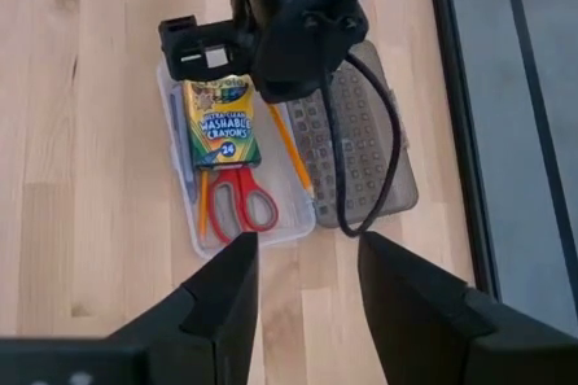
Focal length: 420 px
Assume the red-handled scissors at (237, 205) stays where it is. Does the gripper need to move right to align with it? No
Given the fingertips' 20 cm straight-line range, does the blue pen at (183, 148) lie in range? No
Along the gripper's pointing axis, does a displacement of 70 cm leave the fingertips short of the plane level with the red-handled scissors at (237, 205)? No
